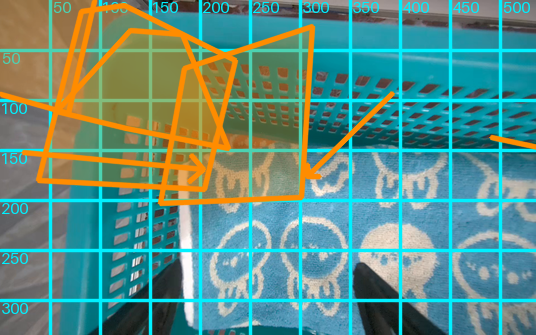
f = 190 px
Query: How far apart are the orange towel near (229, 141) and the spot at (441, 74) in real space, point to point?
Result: approx 5.8 inches
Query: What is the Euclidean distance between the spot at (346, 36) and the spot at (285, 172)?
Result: I get 3.1 inches.
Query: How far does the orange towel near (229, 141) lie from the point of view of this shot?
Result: Around 6.9 inches.
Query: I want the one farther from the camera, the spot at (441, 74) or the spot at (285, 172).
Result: The spot at (285, 172) lies farther out.
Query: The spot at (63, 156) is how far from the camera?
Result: Maybe 7.4 inches.
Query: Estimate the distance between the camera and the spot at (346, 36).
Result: 3.3 inches from the camera.
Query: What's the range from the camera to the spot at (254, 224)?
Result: 5.2 inches, roughly.
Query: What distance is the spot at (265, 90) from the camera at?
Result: The spot at (265, 90) sits about 4.9 inches away.
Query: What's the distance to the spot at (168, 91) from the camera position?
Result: Somewhere near 5.1 inches.
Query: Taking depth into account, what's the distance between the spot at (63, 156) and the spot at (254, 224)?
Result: 8.2 inches
